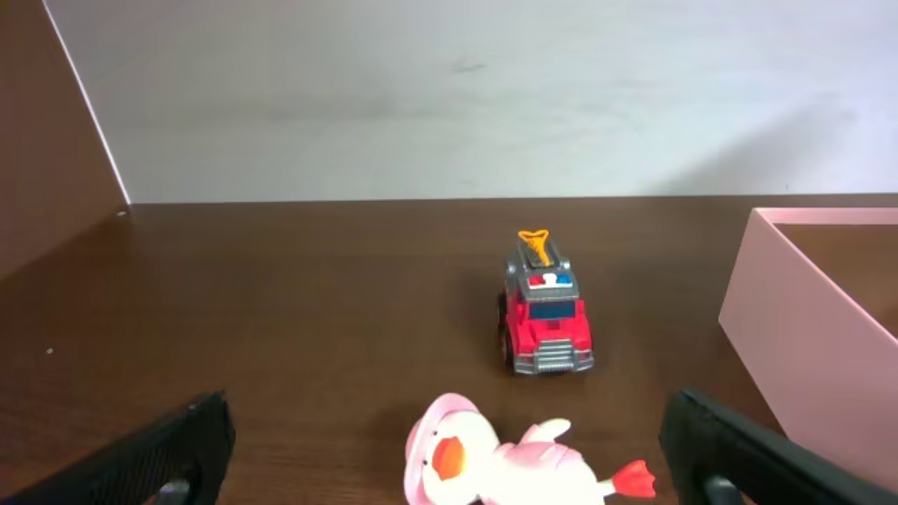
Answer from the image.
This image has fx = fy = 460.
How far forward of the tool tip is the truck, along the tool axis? 200 mm
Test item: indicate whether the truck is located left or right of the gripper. Right
